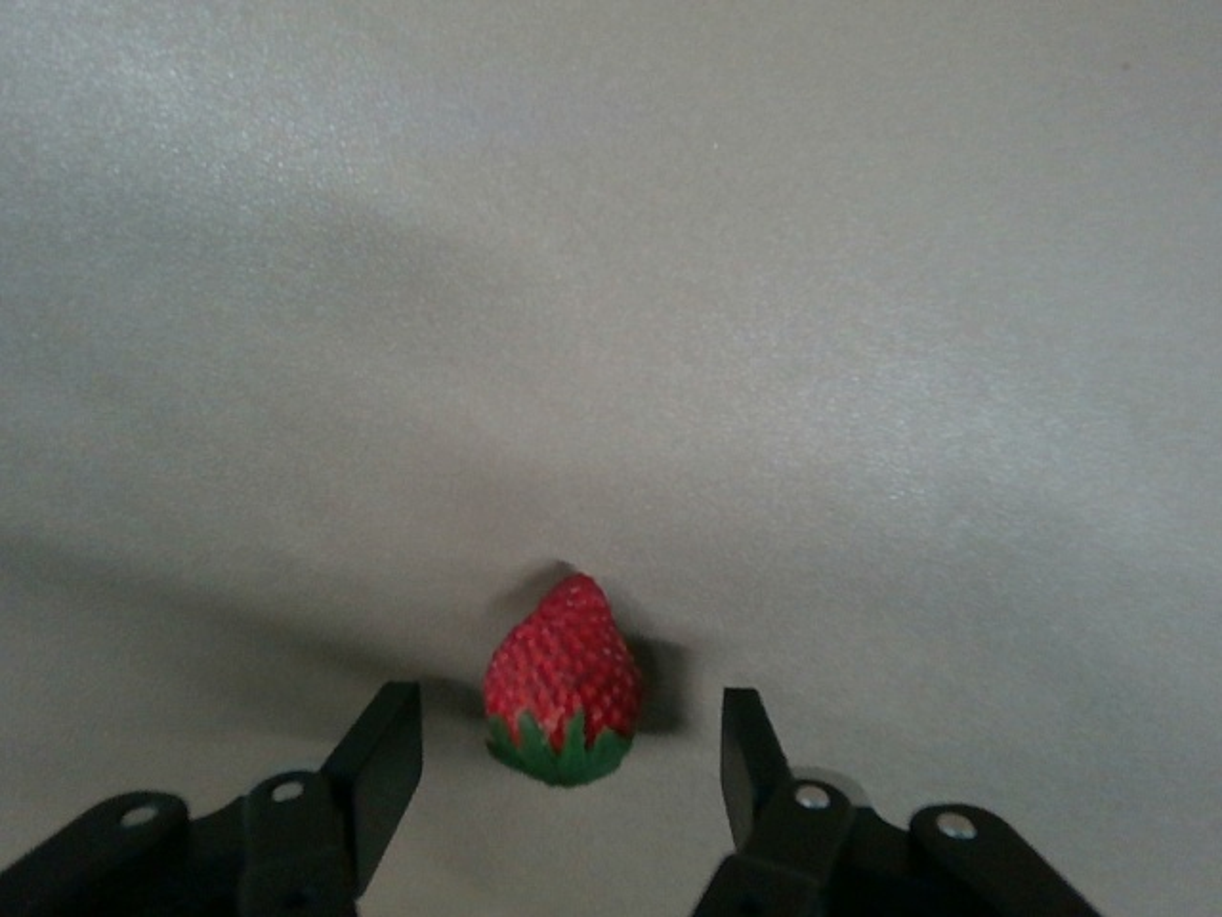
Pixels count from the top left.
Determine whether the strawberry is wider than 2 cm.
yes
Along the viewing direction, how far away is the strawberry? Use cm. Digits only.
13.9
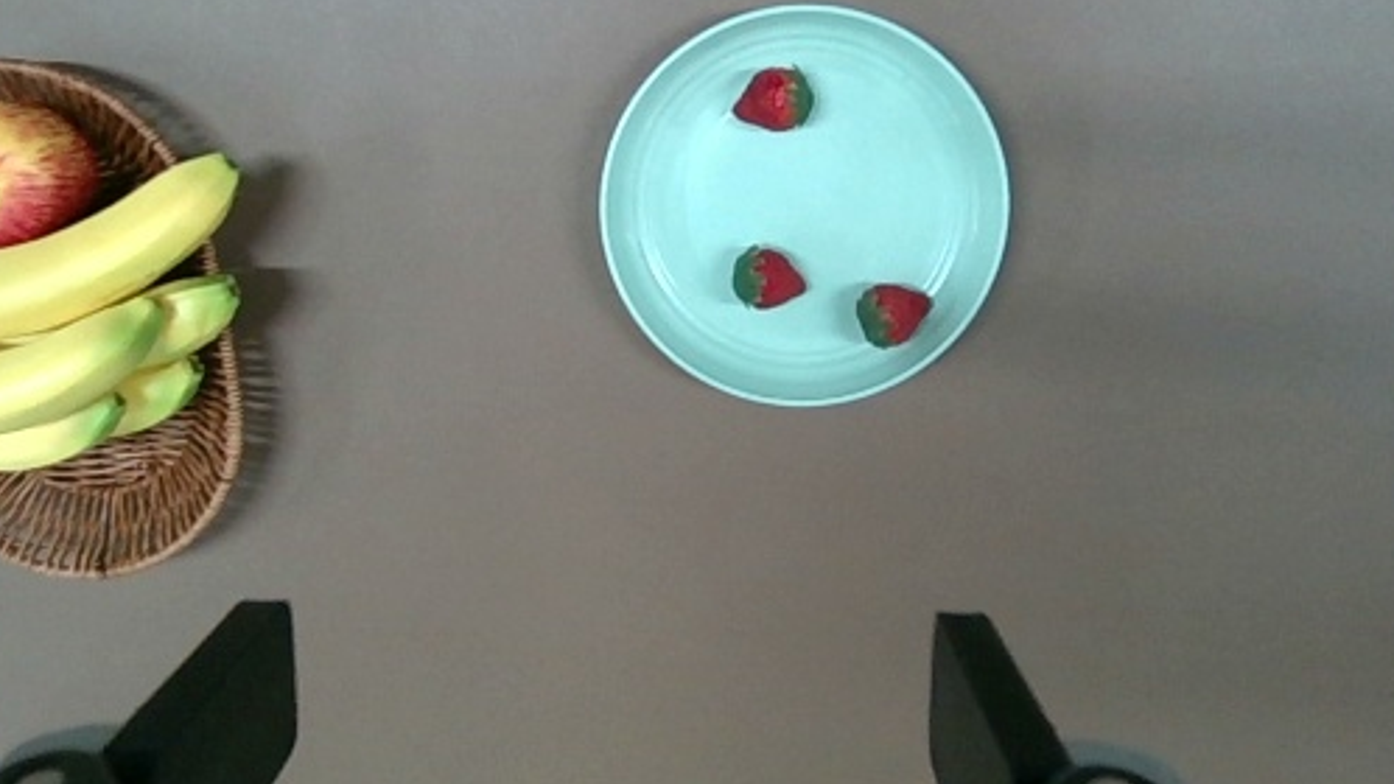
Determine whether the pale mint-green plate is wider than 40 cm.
no
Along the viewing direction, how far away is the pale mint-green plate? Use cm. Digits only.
54.6
